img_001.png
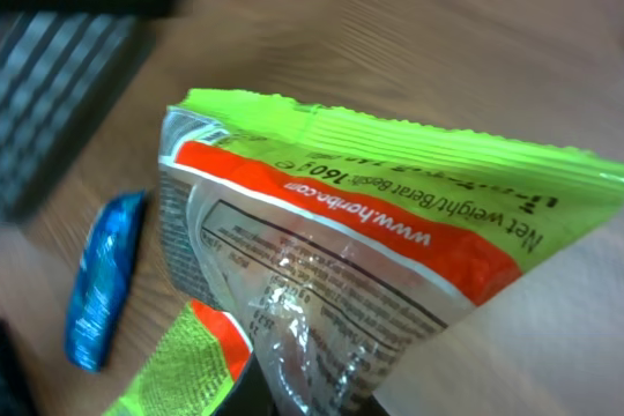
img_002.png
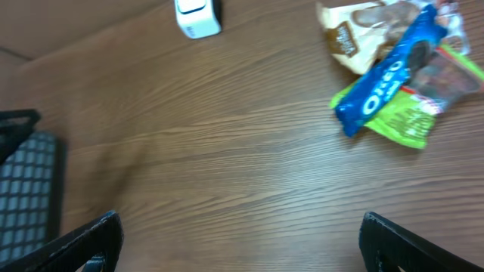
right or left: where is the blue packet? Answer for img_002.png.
right
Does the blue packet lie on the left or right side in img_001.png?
left
